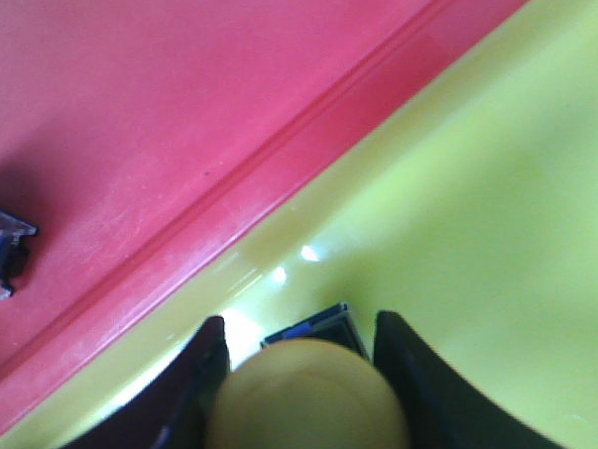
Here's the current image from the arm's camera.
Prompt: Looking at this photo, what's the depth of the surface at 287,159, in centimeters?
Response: 14.6 cm

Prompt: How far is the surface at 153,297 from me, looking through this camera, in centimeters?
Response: 15.2 cm

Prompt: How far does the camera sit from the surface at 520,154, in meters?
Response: 0.169 m

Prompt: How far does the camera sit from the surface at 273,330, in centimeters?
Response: 18.0 cm

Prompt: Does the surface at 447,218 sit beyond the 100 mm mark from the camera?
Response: yes

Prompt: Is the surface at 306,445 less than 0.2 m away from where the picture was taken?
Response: yes

